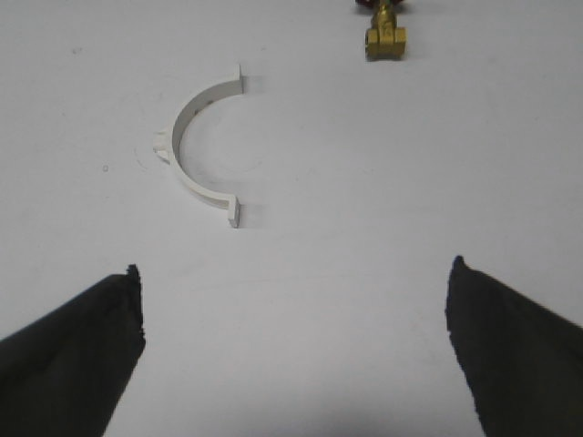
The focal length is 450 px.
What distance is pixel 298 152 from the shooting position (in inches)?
15.06

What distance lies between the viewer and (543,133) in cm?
37.8

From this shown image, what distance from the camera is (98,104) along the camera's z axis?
0.414m

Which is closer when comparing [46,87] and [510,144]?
[510,144]

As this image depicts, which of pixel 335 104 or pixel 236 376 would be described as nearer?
pixel 236 376

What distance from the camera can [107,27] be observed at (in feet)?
1.486

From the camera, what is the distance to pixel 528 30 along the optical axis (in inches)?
16.74

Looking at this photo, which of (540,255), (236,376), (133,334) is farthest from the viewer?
(540,255)

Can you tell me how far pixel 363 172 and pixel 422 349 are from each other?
0.143 m

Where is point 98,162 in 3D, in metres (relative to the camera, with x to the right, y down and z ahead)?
(-0.167, -0.031, 0.388)

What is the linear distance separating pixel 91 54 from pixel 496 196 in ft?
1.287

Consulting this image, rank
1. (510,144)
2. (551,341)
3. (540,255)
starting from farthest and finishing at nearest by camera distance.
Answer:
(510,144)
(540,255)
(551,341)

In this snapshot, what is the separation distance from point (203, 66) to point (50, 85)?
14.5 cm

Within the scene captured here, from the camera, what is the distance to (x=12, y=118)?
0.412 meters

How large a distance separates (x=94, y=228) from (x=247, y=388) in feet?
0.575

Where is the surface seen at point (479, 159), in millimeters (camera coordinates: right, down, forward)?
(155, -32, 371)

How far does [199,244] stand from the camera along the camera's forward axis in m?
0.353

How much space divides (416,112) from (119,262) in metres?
0.277

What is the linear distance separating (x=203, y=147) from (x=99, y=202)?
0.096 meters

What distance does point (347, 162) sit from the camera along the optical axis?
37.6cm

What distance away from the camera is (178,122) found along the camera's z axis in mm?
385

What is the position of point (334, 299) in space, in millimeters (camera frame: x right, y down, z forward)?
(31, 74, 329)

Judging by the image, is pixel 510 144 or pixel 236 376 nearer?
pixel 236 376
